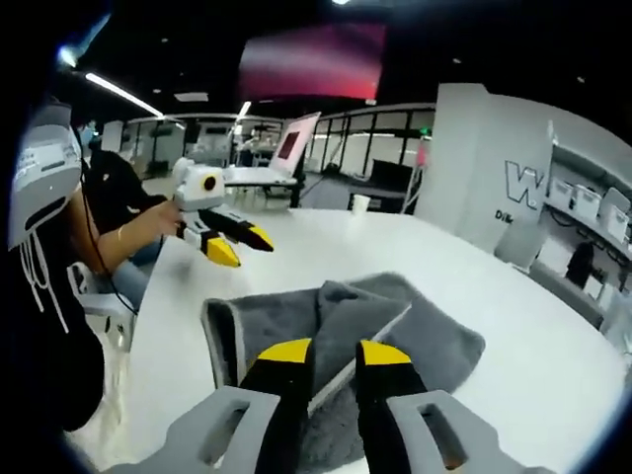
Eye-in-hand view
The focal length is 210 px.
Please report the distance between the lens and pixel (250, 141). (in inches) approximately 153.5 inches
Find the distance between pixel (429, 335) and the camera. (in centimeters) approximately 26.7 centimeters
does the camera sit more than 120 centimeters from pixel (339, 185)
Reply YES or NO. YES
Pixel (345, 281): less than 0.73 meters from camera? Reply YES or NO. YES
